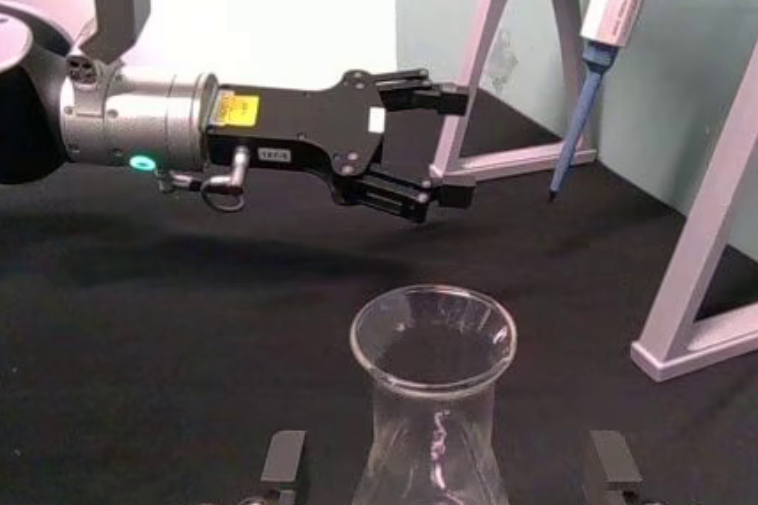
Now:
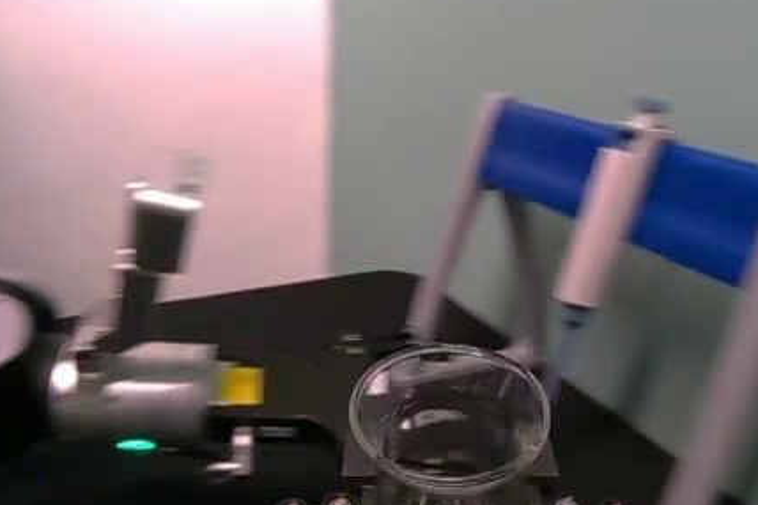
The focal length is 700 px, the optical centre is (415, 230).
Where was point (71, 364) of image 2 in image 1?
[69, 75]
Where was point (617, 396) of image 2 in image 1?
[666, 181]
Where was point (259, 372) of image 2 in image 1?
[255, 100]
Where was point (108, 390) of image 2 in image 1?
[108, 104]
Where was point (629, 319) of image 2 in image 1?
[681, 96]
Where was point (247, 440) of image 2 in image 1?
[243, 159]
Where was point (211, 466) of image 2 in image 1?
[213, 186]
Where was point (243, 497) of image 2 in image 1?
[272, 252]
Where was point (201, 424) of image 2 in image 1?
[199, 142]
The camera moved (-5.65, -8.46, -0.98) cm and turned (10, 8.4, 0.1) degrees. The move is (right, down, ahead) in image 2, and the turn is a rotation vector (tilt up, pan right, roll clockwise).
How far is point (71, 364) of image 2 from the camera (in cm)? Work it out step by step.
Same point in image 1: (69, 75)
Lens distortion: small
Corrected for the turn = (69, 75) rotated by (-10, -8.4, -0.1) degrees = (-59, 193)
Disparity in y = 193 - 364 = -171 px
Pixels from centre = 193 - 230 = -37 px
Depth = (focal length · move down - pixels from centre · move ahead) / disparity = (700 · (-8.46) - (-37) · (-0.98)) / (-171) = (-5922 - 36.26) / (-171) = -5958.26 / (-171) = 34.8 cm
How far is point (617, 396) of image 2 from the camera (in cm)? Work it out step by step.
Same point in image 1: (666, 181)
Lens distortion: small
Corrected for the turn = (666, 181) rotated by (-10, -8.4, -0.1) degrees = (556, 303)
Disparity in y = 303 - 396 = -93 px
Pixels from centre = 303 - 230 = 73 px
Depth = (focal length · move down - pixels from centre · move ahead) / disparity = (700 · (-8.46) - 73 · (-0.98)) / (-93) = (-5922 - (-71.54)) / (-93) = -5850.46 / (-93) = 62.9 cm
